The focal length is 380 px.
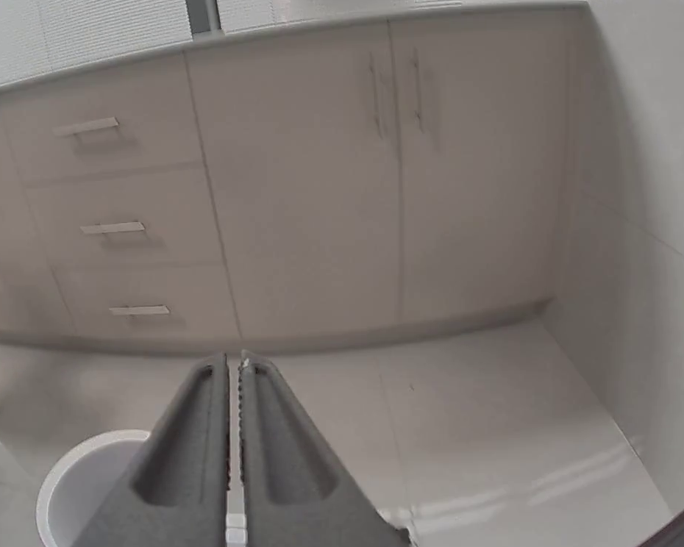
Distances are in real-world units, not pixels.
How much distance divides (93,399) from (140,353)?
19.3cm

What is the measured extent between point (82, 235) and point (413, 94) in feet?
2.499

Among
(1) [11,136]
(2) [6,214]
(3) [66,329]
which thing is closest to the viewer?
(1) [11,136]

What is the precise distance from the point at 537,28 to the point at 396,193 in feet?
1.386

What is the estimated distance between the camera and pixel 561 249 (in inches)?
35.69

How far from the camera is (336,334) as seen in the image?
1.014 metres

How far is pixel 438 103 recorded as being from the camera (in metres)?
0.672

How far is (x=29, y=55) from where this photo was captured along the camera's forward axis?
82.8cm

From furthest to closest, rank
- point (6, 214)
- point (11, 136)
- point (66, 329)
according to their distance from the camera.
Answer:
point (66, 329) > point (6, 214) > point (11, 136)

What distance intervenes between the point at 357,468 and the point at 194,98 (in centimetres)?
78.2

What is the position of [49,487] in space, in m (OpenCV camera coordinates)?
(-0.380, 0.343, 0.435)

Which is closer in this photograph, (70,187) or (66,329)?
(70,187)

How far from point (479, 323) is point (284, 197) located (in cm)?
66.1

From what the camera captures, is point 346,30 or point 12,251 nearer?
point 346,30

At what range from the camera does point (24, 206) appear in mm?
663

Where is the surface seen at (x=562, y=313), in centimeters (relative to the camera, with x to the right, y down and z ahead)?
(56.2, 12.4, 98.4)

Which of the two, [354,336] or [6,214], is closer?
[6,214]

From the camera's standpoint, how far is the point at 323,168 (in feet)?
2.333

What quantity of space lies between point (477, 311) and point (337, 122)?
0.581 meters

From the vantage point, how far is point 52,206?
673mm

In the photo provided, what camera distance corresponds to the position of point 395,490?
0.739 meters

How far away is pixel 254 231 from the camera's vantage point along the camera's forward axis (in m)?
0.766

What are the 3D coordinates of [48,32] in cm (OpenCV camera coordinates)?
(-91.9, -73.5, 80.1)
